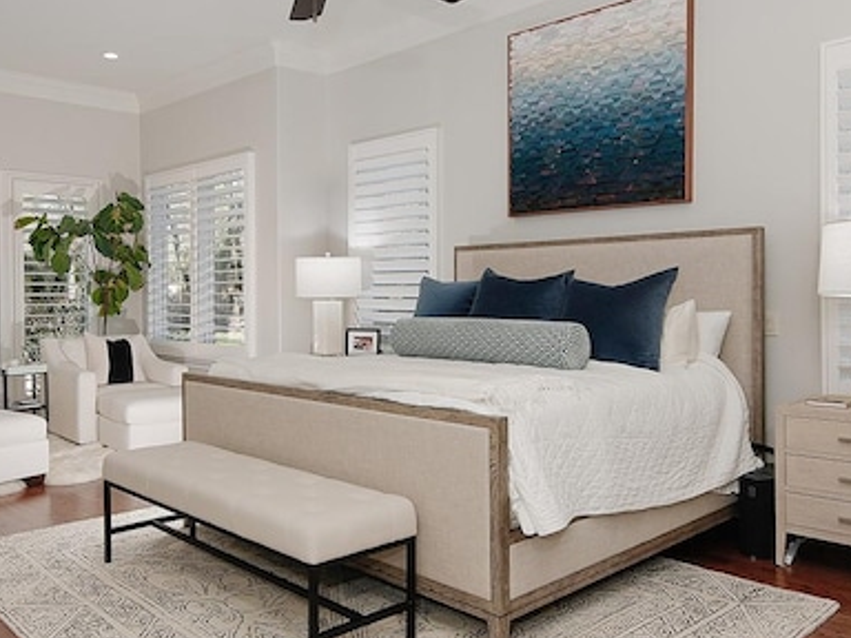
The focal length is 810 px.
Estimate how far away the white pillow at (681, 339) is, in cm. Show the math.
Edges: (681, 302), (679, 365)
Real size ≈ 28.8 cm
Size in pixels = √((681 - 679)² + (365 - 302)²) = 63 px
Distance from the camera = focal length × real size / size in pixels = 810 × 28.8 / 63 = 370.3 cm
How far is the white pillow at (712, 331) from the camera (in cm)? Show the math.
Edges: (715, 310), (715, 357)
Real size ≈ 21.9 cm
Size in pixels = 357 - 310 = 47 px
Distance from the camera = focal length × real size / size in pixels = 810 × 21.9 / 47 = 377.4 cm
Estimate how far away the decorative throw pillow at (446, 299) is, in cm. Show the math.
Edges: (417, 296), (475, 296)
Real size ≈ 33.0 cm
Size in pixels = 475 - 417 = 58 px
Distance from the camera = focal length × real size / size in pixels = 810 × 33.0 / 58 = 460.9 cm
